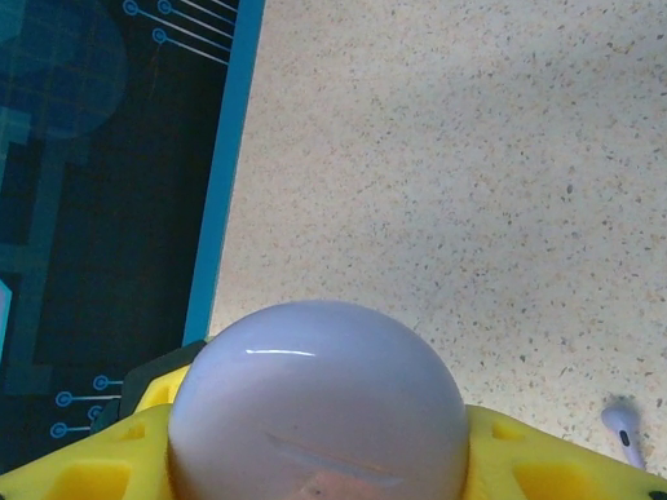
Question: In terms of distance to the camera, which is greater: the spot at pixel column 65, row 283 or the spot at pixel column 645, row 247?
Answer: spot at pixel column 65, row 283

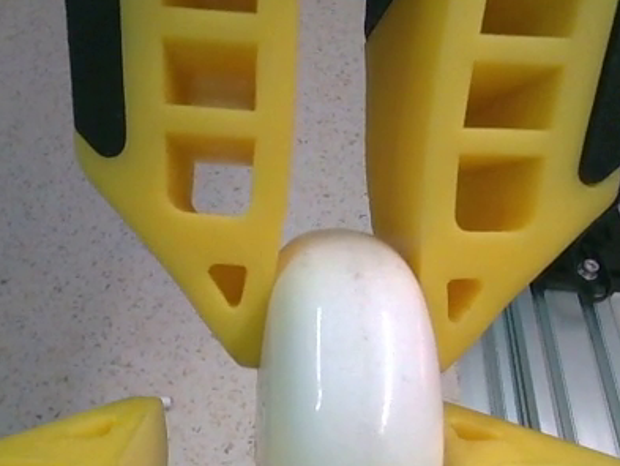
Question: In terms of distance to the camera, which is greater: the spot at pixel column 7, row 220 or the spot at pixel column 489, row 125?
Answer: spot at pixel column 7, row 220

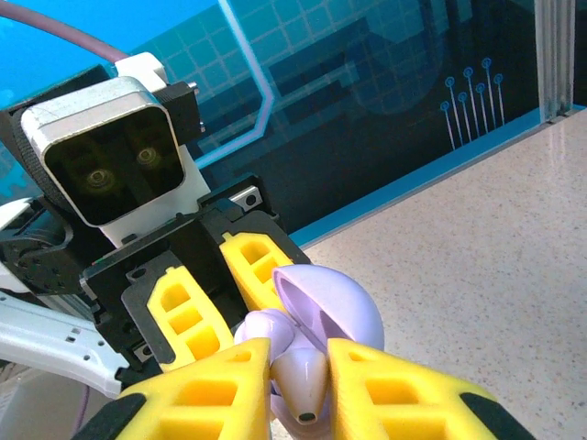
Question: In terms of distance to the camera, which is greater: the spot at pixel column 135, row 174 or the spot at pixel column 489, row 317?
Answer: spot at pixel column 489, row 317

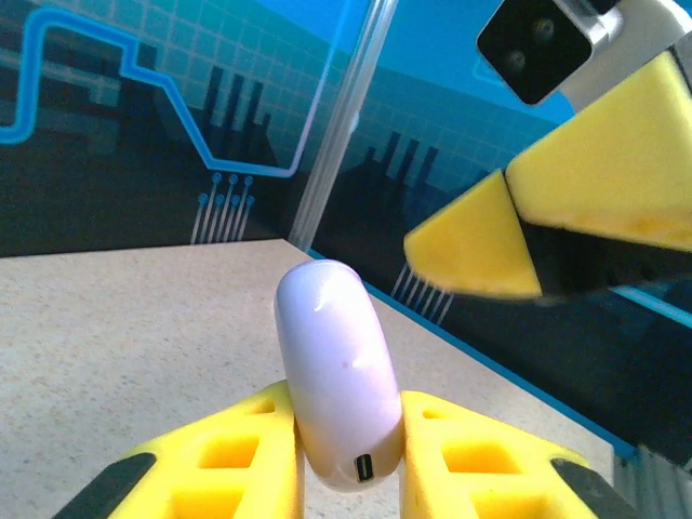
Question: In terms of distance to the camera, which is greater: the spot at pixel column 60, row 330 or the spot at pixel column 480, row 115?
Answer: spot at pixel column 480, row 115

